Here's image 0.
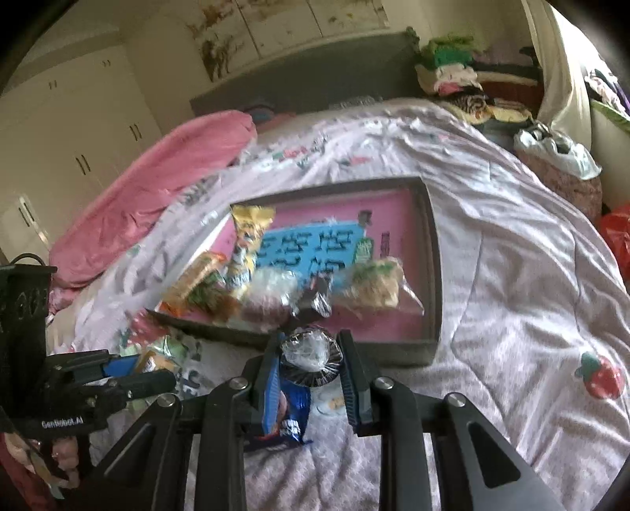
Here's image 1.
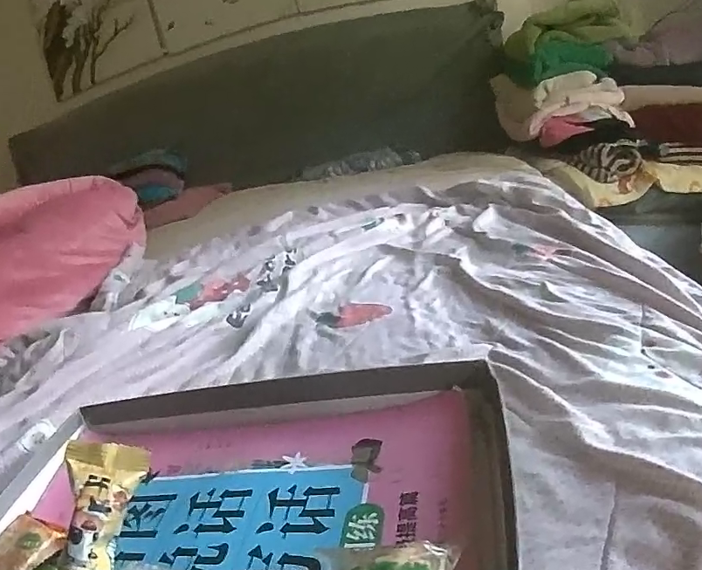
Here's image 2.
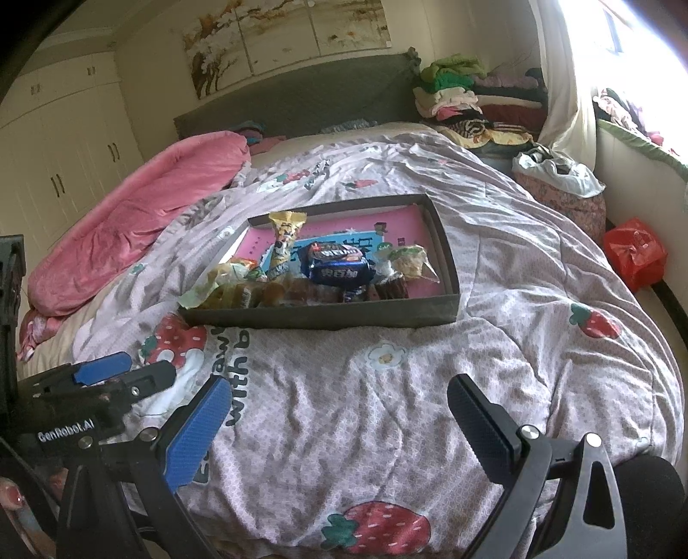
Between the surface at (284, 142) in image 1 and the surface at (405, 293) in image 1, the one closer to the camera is the surface at (405, 293) in image 1.
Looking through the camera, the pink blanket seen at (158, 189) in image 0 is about 0.628 m away.
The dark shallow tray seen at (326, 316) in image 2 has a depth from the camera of 0.232 m.
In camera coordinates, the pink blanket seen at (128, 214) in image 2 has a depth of 0.568 m.
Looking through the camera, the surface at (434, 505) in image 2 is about 0.120 m away.
